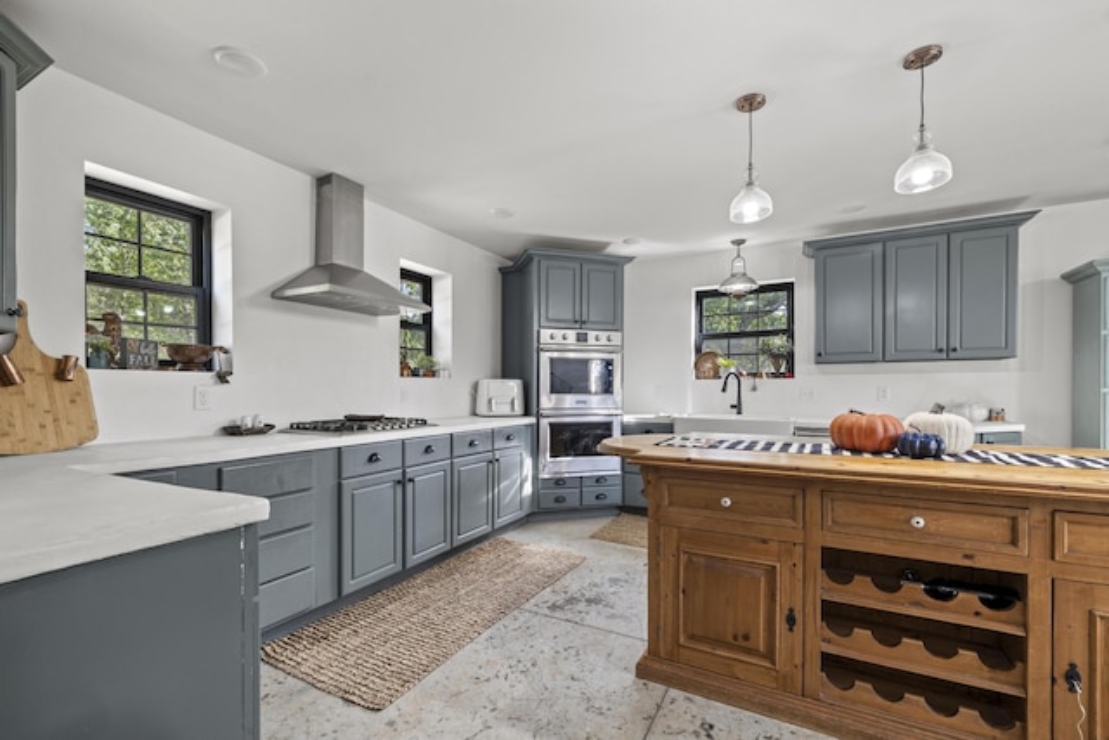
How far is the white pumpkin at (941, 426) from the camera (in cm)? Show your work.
Edge pixels: (914, 412), (971, 449)
True span ≈ 24.3 cm
Apparent span = √((971 − 914)² + (449 − 412)²) = 68 px
Focal length ≈ 510 px
Depth = focal length × true span / apparent span = 510 × 24.3 / 68 = 182.2 cm
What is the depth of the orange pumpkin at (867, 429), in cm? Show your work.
Edge pixels: (830, 422), (904, 432)
True span ≈ 27.0 cm
Apparent span = √((904 − 830)² + (432 − 422)²) = 75 px
Depth = focal length × true span / apparent span = 510 × 27.0 / 75 = 183.6 cm
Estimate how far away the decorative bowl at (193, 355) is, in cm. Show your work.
Edge pixels: (165, 348), (213, 350)
True span ≈ 23.5 cm
Apparent span = √((213 − 165)² + (350 − 348)²) = 48 px
Depth = focal length × true span / apparent span = 510 × 23.5 / 48 = 249.7 cm
